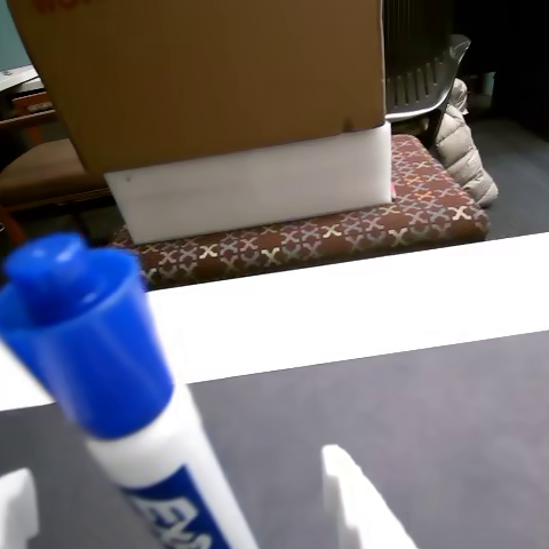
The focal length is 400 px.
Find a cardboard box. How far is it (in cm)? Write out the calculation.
Position in the image: (153, 80)
Opposite edges: (46, 86), (382, 86)
Span in the image = 382 − 46 = 336 px
Real span ≈ 41.0 cm
Distance = focal length × real span ÷ span in the image = 400 × 41.0 ÷ 336 = 48.8 cm
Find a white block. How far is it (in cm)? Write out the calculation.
Position in the image: (301, 180)
Opposite edges: (121, 211), (390, 163)
Span in the image = √((390 − 121)² + (211 − 163)²) = 273 px
Real span ≈ 39.4 cm
Distance = focal length × real span ÷ span in the image = 400 × 39.4 ÷ 273 = 57.7 cm
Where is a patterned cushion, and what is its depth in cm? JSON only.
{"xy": [432, 214], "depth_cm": 55.5}
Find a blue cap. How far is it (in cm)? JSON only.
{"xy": [72, 313], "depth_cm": 4.9}
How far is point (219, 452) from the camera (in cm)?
15.7
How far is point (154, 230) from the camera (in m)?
0.60
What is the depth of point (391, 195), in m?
0.59
